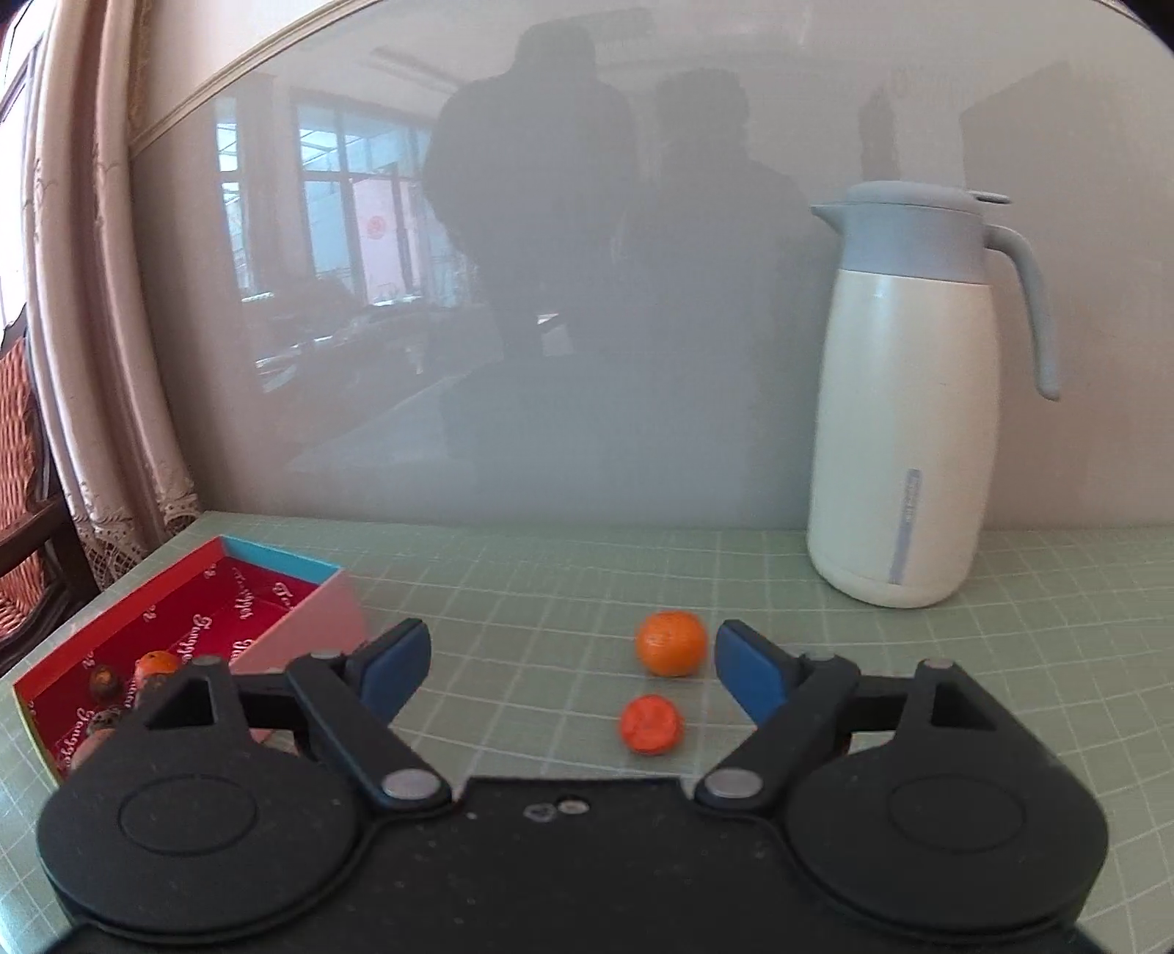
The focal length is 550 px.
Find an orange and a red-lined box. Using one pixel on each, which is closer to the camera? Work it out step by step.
Orange: pixel (670, 641), depth ≈ 29.2 cm
Red-lined box: pixel (250, 604), depth ≈ 40.4 cm
Comparison: 29.2 < 40.4
Answer: orange
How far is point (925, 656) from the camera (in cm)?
27.9
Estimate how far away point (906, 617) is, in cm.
31.3
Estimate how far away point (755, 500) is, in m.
0.460
